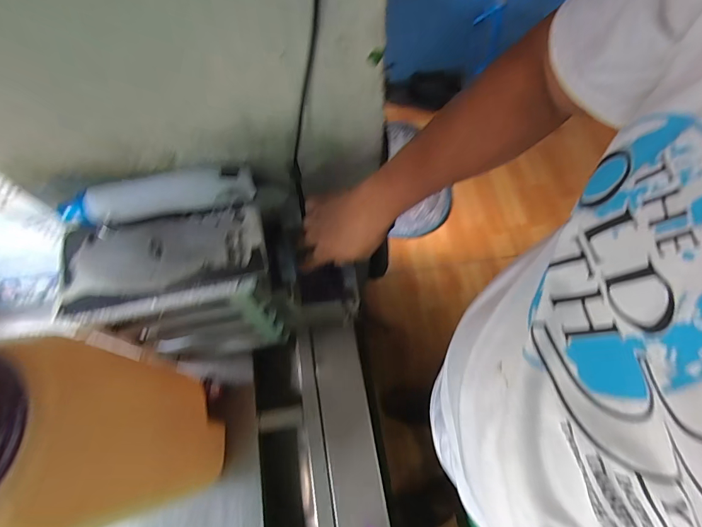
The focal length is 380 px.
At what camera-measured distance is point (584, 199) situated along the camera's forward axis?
243mm

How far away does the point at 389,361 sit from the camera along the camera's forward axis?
1.171 metres

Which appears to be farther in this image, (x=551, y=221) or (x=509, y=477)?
(x=551, y=221)

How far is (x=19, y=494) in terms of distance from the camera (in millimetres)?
248

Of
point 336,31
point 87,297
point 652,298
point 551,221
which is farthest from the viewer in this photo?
point 551,221

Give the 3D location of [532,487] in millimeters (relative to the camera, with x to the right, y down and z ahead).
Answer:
(118, 146, 250)

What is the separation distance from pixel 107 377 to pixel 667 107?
1.483 feet

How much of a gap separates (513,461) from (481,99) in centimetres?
29.4

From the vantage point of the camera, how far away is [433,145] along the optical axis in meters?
0.378

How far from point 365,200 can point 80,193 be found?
12.90 inches

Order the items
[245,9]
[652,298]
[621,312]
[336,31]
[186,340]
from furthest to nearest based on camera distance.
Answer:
[186,340]
[336,31]
[245,9]
[621,312]
[652,298]

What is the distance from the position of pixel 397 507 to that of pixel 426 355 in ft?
1.371

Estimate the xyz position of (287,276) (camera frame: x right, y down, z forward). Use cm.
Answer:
(-9.2, 1.9, 54.9)

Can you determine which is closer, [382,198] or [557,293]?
[557,293]

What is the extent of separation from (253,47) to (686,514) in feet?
1.401

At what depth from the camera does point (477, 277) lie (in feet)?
4.129

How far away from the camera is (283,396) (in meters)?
0.660

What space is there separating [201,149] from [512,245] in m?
1.227

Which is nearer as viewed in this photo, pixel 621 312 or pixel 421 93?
pixel 621 312

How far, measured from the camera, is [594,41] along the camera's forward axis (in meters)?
0.260

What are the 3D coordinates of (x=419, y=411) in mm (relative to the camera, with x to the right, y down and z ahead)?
(202, 436, 1128)

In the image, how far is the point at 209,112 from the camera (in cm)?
40.0

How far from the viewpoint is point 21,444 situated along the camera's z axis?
248 mm
